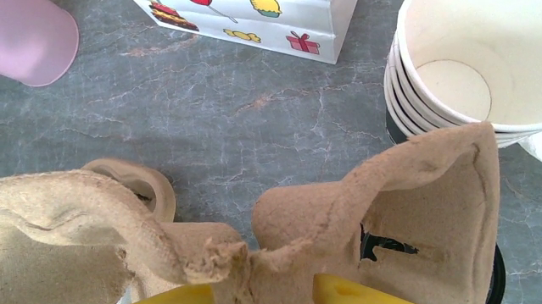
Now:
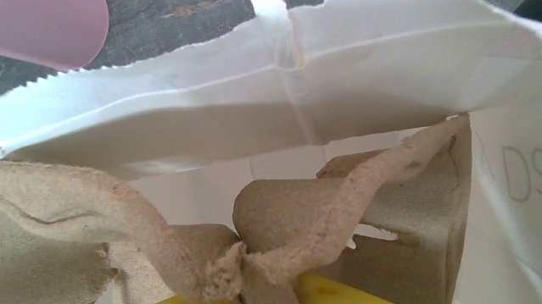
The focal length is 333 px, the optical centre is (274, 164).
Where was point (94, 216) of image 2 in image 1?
moved
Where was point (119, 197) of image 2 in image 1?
moved
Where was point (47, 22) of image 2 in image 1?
[11, 41]
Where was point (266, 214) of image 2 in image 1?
moved
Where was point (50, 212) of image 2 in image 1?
moved
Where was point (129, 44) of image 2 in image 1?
[88, 72]
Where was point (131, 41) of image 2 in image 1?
[90, 69]
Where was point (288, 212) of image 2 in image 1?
moved
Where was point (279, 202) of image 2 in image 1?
moved
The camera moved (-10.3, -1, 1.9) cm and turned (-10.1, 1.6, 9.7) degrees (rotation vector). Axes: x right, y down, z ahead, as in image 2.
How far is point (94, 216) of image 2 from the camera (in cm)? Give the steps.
Same point in image 1: it moved, so can't triangulate
Depth ≈ 7.5 cm
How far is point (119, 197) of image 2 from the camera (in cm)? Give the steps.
Same point in image 1: it moved, so can't triangulate
Depth ≈ 6.7 cm
